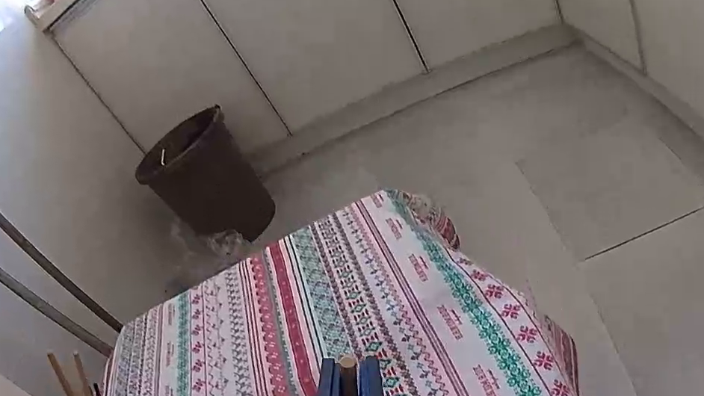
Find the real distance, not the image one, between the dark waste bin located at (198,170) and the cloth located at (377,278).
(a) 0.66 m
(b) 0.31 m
(a)
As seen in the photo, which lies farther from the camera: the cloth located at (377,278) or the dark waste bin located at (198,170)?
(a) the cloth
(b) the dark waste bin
(b)
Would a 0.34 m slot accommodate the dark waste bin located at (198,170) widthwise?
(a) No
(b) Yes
(b)
